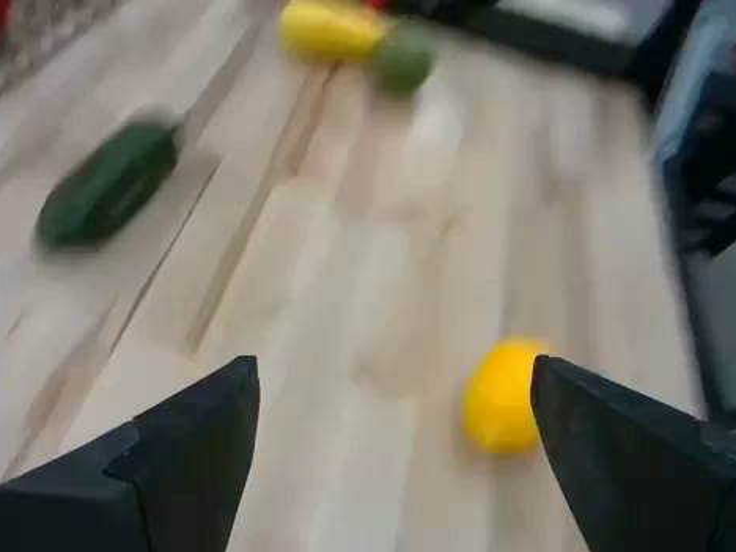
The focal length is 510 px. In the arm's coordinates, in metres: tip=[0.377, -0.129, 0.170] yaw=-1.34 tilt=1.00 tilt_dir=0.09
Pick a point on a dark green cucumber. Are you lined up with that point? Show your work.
Dark green cucumber: pixel (107, 187)
Spot straight below the gripper: (294, 536)
Error right in the picture ≈ -0.133 m
Error up in the picture ≈ 0.184 m
Picture right, in the arm's axes = (cos(yaw), sin(yaw)) = (cos(-1.34), sin(-1.34)) = (0.229, -0.973)
Picture up, in the arm's axes = (-sin(yaw), cos(yaw)) = (0.973, 0.229)
Move = error right · picture right + error up · picture up = -0.133 · (0.229, -0.973) + 0.184 · (0.973, 0.229) = (0.149, 0.172) m
Target = tip + move = (0.377, -0.129) + (0.149, 0.172) = (0.526, 0.043) m
Distance to move = √(0.149² + 0.172²) = 0.228 m
Lined up (within 0.02 m)? 0.228 ≥ 0.02, so no
